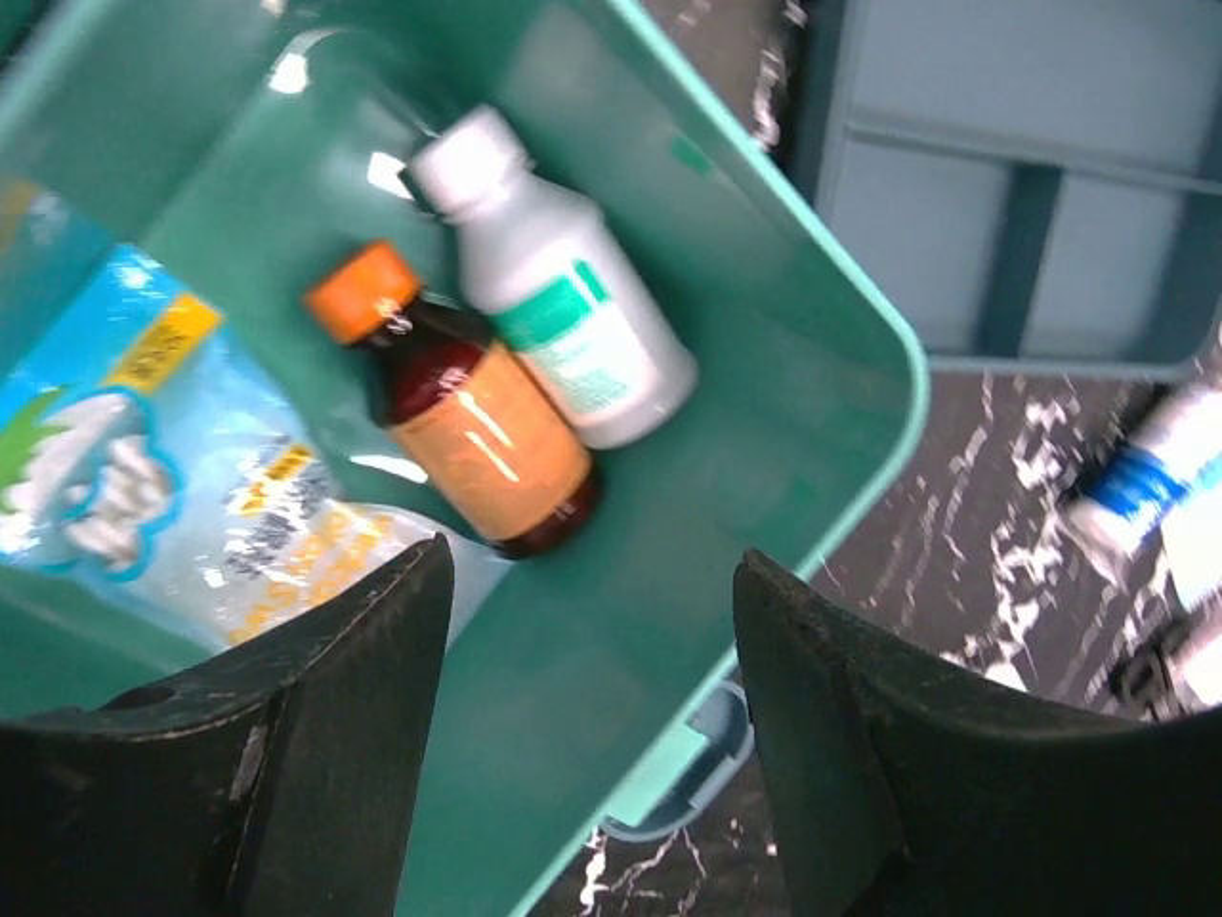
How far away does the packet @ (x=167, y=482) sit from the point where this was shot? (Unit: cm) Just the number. 20.9
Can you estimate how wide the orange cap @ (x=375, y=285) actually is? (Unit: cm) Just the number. 1.7
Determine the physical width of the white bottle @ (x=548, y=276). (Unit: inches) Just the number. 1.6
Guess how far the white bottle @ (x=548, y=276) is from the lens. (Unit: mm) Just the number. 202
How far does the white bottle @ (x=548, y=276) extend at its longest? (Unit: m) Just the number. 0.098
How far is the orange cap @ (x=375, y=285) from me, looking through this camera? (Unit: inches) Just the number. 7.7
